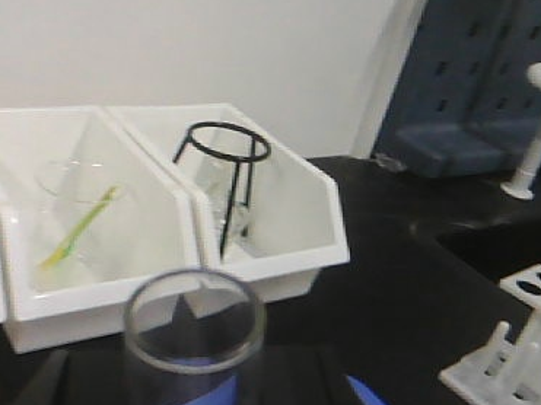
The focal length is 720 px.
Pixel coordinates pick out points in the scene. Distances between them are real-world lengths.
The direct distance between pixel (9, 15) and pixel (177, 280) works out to 638 mm.
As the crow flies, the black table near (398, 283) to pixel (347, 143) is 324 mm.
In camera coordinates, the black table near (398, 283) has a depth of 773 mm.
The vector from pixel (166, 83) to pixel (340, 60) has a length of 254 mm.
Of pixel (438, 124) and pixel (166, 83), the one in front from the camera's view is pixel (166, 83).
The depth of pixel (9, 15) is 671 mm.
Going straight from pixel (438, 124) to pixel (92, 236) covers 624 mm.
